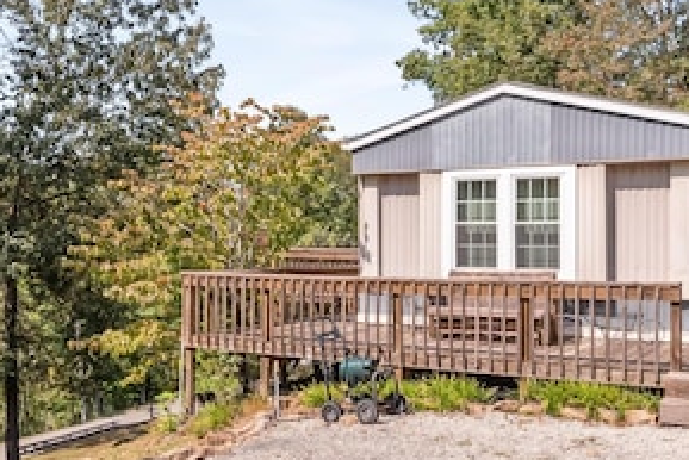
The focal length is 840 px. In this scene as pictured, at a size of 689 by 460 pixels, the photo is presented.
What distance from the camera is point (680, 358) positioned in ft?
28.8

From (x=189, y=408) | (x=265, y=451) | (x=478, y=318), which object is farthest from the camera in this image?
(x=189, y=408)

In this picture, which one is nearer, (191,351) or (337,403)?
(337,403)

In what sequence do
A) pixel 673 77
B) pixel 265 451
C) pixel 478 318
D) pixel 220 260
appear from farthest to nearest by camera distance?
1. pixel 673 77
2. pixel 220 260
3. pixel 478 318
4. pixel 265 451

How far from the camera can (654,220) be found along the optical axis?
11.0 meters

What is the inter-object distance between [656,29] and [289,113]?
56.7 ft

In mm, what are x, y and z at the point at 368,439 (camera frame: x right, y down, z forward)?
(238, 2119, 8360)

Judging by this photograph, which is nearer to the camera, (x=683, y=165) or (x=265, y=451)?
(x=265, y=451)

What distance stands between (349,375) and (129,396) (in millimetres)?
25011

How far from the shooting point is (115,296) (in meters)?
15.3

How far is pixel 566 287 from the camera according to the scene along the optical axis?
9.21m

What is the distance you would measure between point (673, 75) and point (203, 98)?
2230cm

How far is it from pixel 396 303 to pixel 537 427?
232 centimetres

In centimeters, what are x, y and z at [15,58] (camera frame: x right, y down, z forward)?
(-670, -346, 1726)

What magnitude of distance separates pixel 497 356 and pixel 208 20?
46.2ft

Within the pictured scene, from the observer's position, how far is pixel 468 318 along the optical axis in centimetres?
1056

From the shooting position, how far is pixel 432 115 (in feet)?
40.2

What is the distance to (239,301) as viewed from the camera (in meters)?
11.1

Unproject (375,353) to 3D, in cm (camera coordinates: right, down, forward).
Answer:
(38, 154, 1031)

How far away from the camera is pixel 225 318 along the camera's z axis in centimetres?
1129

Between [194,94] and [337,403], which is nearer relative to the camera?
[337,403]

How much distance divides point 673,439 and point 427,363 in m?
2.94

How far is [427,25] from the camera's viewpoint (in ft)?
110
